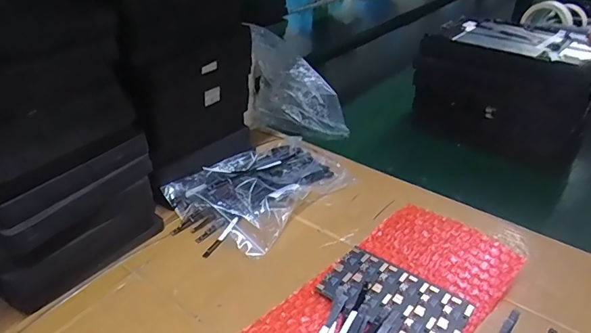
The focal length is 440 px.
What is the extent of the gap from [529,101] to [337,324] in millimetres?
461

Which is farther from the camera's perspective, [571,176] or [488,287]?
[571,176]

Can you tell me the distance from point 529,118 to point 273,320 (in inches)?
19.66

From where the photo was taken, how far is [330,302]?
1.379 ft

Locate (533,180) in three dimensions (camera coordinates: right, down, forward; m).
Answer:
(0.397, 0.023, 0.732)

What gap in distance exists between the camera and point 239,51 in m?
0.553

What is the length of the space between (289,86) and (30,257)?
1.348 feet

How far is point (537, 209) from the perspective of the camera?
774mm

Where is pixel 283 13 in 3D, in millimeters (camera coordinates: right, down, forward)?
(-39, -500, 1435)

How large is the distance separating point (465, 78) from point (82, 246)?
60.1cm

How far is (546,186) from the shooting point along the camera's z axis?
730mm

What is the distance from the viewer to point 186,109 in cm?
51.8

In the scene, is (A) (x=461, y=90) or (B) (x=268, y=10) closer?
(A) (x=461, y=90)

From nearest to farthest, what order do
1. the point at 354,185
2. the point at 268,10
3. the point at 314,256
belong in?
1. the point at 314,256
2. the point at 354,185
3. the point at 268,10

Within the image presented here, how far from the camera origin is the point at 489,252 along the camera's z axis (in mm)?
459

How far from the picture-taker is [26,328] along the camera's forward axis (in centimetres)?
39.3

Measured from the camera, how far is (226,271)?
1.502 feet

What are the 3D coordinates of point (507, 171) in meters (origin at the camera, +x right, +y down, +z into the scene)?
(0.359, 0.009, 0.744)

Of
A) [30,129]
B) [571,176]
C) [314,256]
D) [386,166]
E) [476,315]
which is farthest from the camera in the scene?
[386,166]

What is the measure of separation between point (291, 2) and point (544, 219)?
62.37 inches

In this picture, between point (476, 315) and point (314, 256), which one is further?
point (314, 256)

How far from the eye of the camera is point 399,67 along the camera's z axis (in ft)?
2.647

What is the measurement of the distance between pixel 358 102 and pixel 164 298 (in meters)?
0.633
